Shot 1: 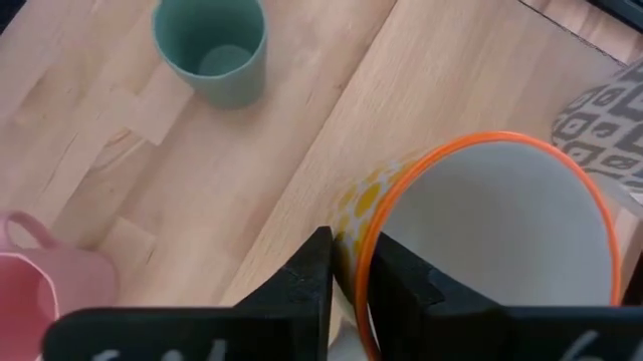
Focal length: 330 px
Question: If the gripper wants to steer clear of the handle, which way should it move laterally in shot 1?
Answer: right

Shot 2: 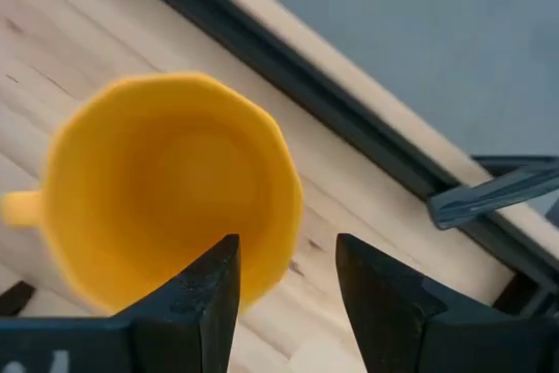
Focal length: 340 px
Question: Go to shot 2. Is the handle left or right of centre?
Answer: left

